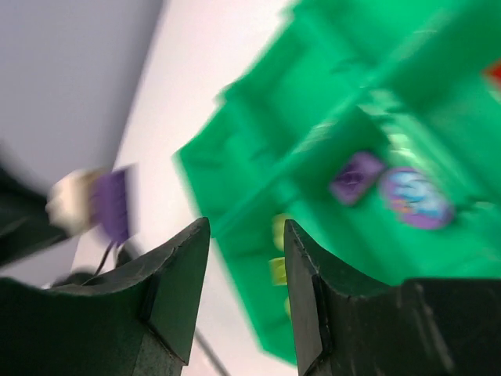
- fingertip plane to the purple brick located at (358, 174): 13.2 centimeters
- the purple brick located at (358, 174) lateral offset from jaws: 11.0 centimeters to the right
